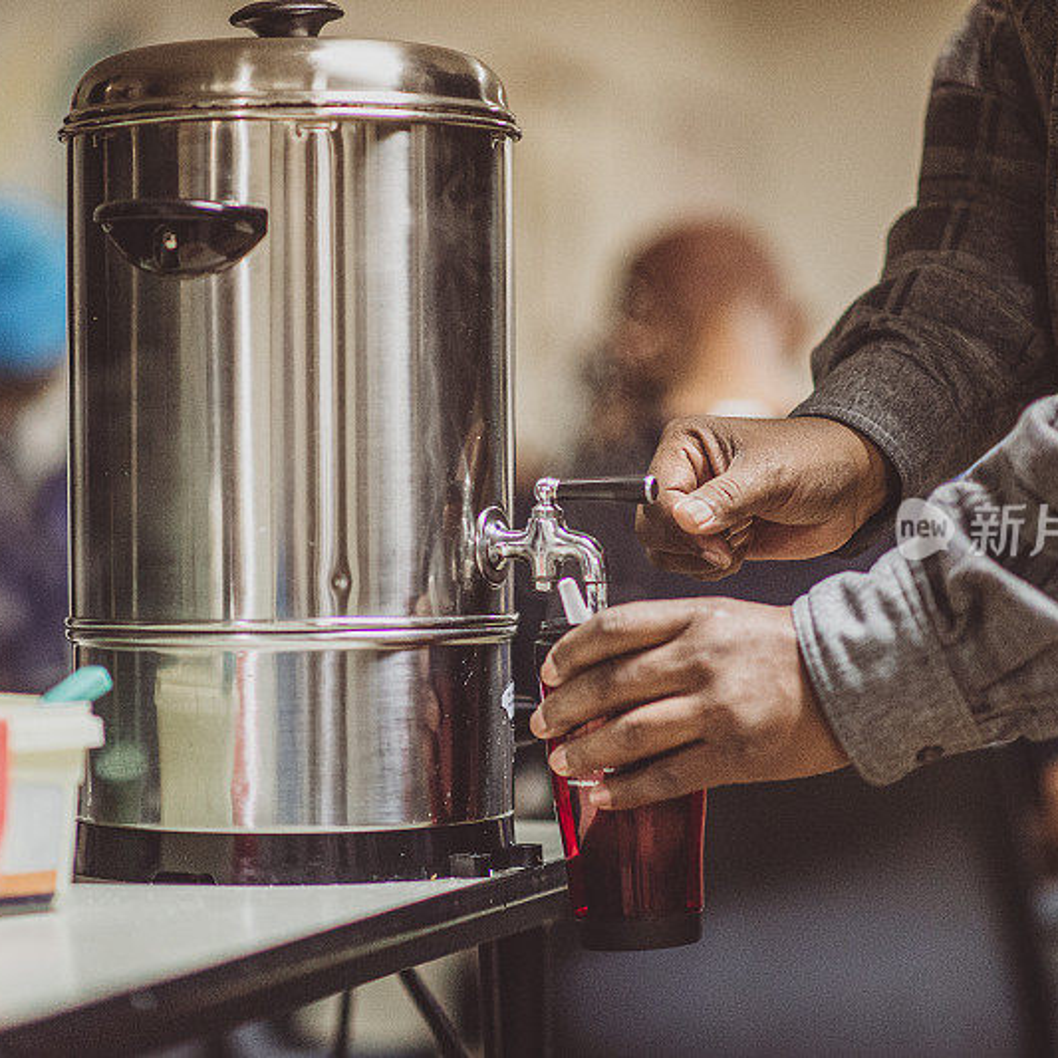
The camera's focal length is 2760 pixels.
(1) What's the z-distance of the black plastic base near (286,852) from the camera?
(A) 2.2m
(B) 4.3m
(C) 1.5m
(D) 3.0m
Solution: (C)
